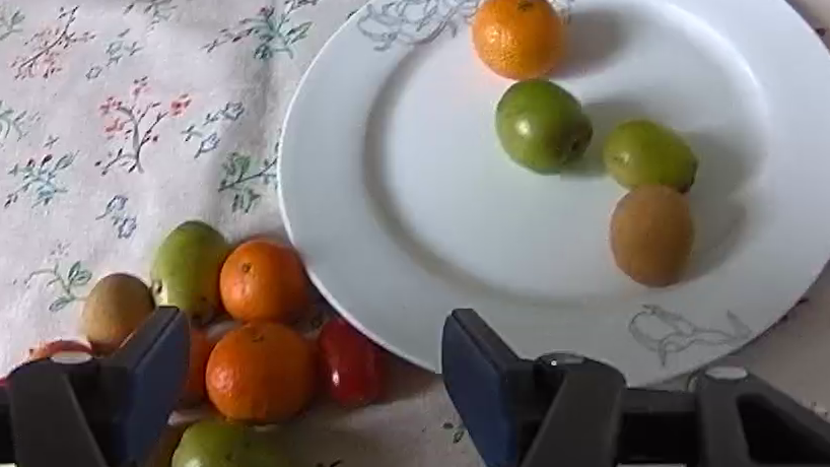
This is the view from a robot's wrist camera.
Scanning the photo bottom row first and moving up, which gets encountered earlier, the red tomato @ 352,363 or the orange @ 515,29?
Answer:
The red tomato
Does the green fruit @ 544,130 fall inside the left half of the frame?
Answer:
No
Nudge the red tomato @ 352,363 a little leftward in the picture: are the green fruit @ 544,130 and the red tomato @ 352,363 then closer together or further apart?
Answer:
Further apart
